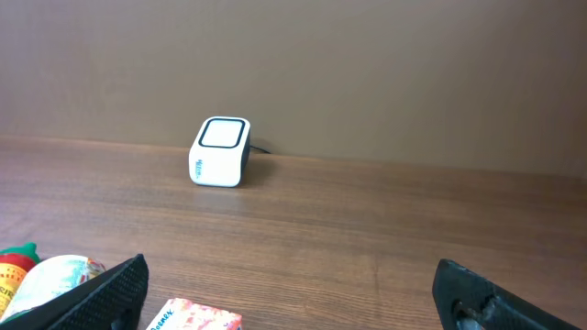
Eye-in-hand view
In this picture, how far from the camera is the green lid?
[a] 12.2 inches [b] 7.5 inches [c] 31.8 inches [d] 19.7 inches
a
What is the lateral distance, with direction, from the gripper tips to the green lid?
[a] right by 10.9 inches [b] left by 10.9 inches
b
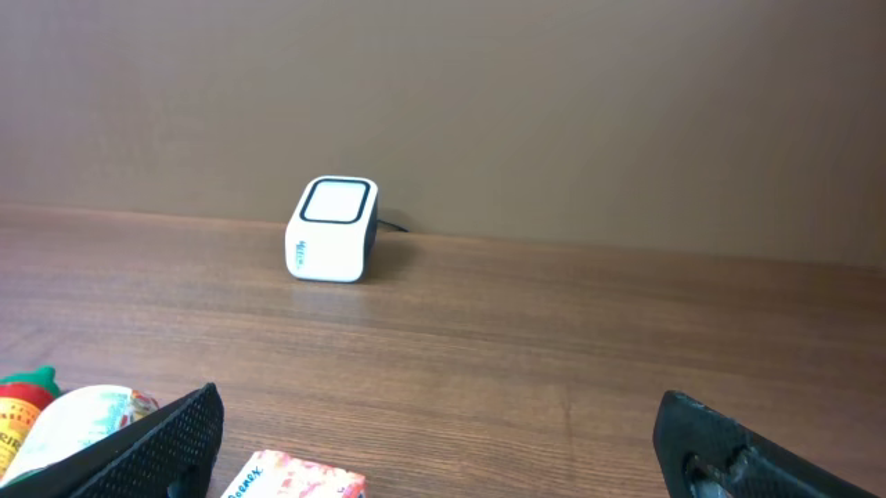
In this picture, how far from the camera is the green lid?
[a] 7.7 inches [b] 12.2 inches
b
What is the lateral distance, with direction, from the gripper tips to the green lid?
[a] left by 10.9 inches [b] right by 10.9 inches
a
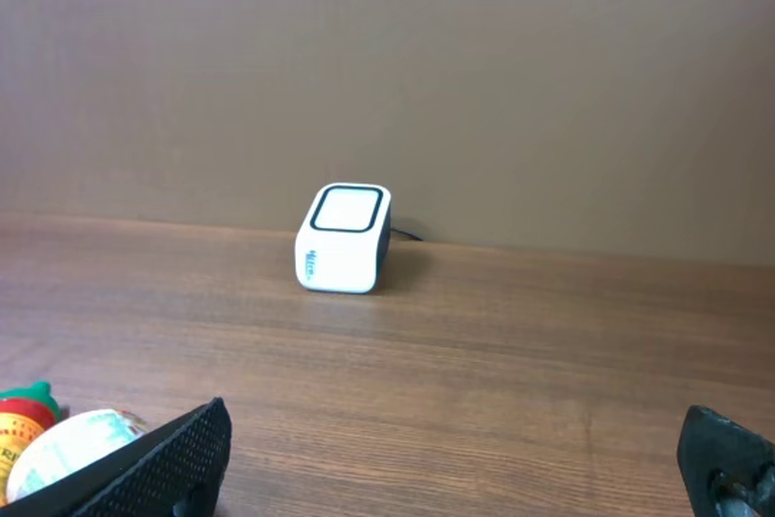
In this picture, how far from the camera is the green lid?
[a] 24.7 inches [b] 12.1 inches [c] 5.9 inches [d] 50.4 inches
b
What is the lateral distance, with direction, from the gripper tips to the green lid?
[a] left by 11.0 inches [b] right by 11.0 inches
a
